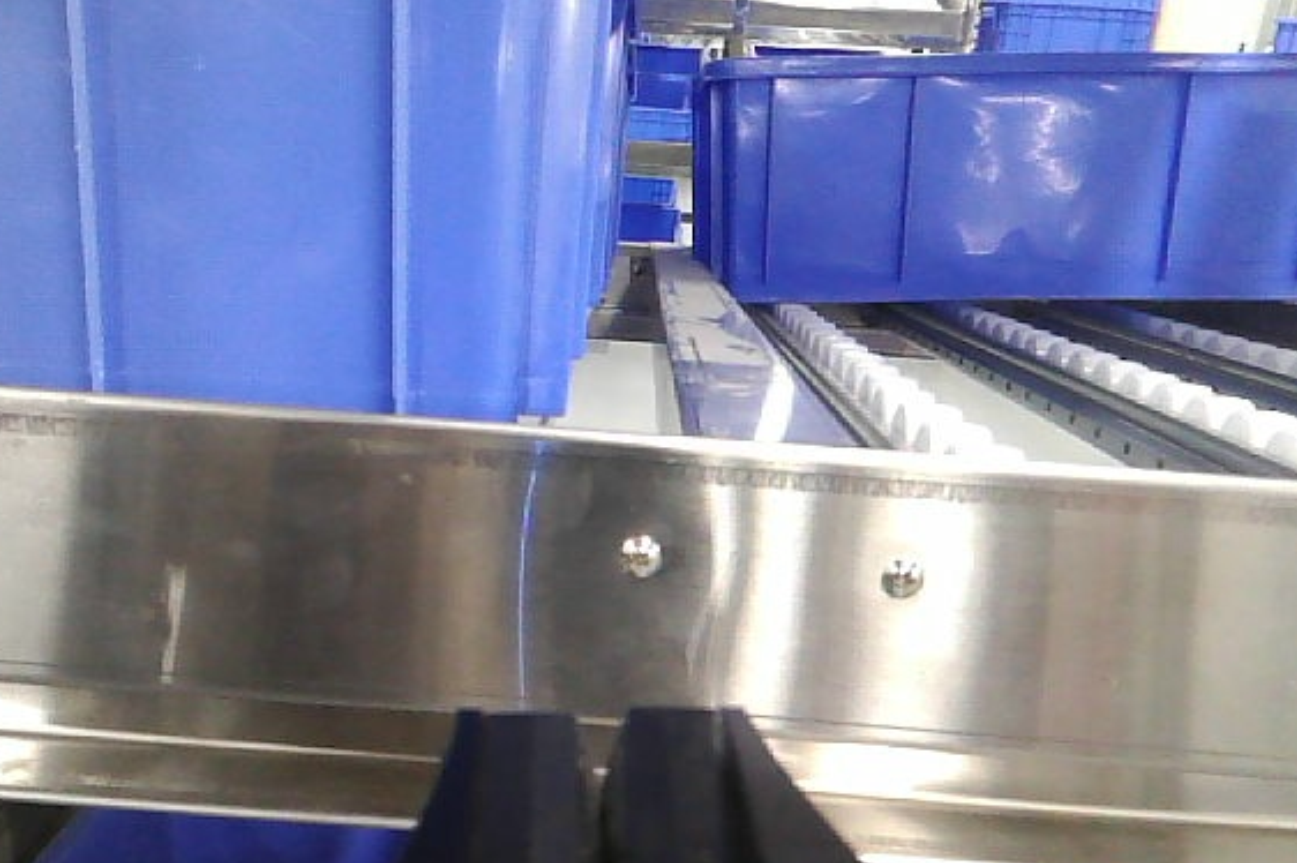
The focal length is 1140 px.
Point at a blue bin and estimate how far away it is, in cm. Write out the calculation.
Position in the image: (857, 178)
Edges: (1013, 56), (1013, 296)
Size in the image = 296 - 56 = 240 px
Physical size ≈ 15.9 cm
Distance from the camera = focal length * physical size / size in the image = 1140 * 15.9 / 240 = 75.5 cm
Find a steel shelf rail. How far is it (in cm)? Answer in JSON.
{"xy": [1037, 670], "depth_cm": 25.0}
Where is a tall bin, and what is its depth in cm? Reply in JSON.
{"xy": [252, 181], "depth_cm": 23.7}
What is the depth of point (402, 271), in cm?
23.8
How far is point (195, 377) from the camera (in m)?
0.25
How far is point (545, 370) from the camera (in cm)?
27.7
